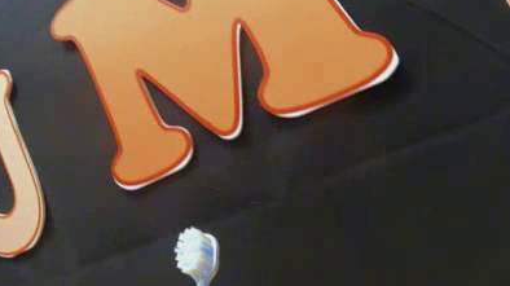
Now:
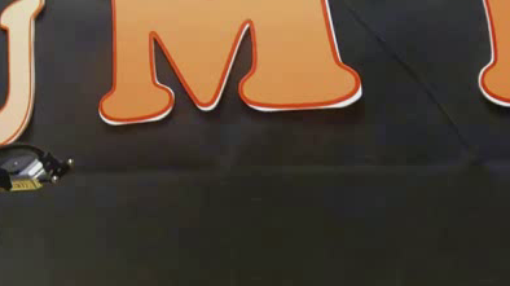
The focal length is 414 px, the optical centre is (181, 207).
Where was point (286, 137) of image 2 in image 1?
[335, 136]
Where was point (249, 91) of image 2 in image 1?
[271, 99]
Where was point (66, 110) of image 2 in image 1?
[79, 188]
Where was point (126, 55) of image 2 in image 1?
[119, 105]
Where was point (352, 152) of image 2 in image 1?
[417, 125]
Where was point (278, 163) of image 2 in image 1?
[341, 169]
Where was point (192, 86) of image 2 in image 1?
[205, 115]
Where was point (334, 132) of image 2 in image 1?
[386, 112]
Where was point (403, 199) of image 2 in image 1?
[491, 163]
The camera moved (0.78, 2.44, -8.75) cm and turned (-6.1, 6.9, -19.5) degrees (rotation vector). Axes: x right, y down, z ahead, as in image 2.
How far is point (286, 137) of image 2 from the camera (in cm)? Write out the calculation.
Match in image 1: (335, 136)
Lens distortion: too large to triangulate
Depth by eye ≈ 49.3 cm
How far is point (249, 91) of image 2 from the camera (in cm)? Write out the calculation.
Match in image 1: (271, 99)
Lens distortion: too large to triangulate
Depth by eye ≈ 49.7 cm
